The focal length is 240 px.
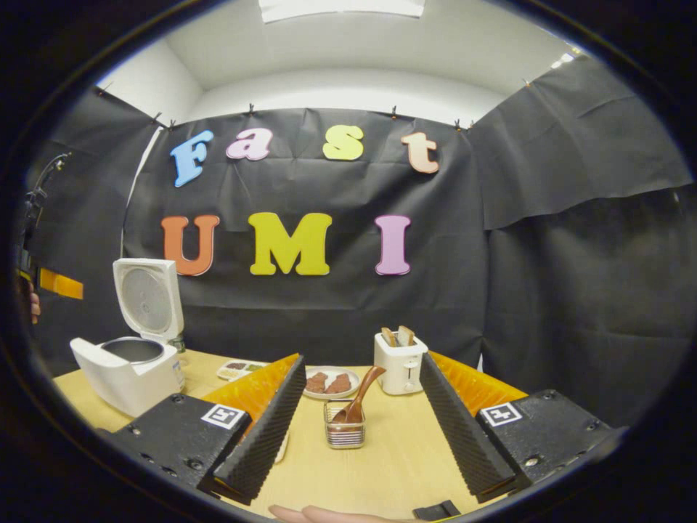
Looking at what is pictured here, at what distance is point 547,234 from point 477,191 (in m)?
0.51

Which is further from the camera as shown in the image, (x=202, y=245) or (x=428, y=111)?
(x=428, y=111)

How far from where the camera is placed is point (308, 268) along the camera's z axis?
100.7cm

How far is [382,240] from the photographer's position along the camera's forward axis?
102.8 cm

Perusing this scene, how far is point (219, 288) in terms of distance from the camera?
0.94 meters

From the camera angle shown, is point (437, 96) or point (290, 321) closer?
point (290, 321)

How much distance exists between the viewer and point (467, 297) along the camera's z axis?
3.242 feet

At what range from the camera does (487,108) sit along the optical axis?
1.17 m

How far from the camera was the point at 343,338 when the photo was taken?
99.5cm

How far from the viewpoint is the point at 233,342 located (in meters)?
0.94

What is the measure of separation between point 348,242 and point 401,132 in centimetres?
76.7

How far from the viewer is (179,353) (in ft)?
1.99

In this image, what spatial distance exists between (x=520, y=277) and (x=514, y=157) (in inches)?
24.33

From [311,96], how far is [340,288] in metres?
1.32

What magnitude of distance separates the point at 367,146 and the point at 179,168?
100.3 centimetres

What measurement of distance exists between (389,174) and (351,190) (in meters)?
0.20

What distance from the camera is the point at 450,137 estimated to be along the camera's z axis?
1.09 meters

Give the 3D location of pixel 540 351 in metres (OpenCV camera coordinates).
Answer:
(0.735, 0.392, 0.605)

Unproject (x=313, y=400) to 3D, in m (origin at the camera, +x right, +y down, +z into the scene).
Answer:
(-0.100, 0.428, 0.529)

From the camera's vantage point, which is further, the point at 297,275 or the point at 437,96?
the point at 437,96

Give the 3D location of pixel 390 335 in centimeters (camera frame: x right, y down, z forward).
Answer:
(12.2, 24.6, 65.1)
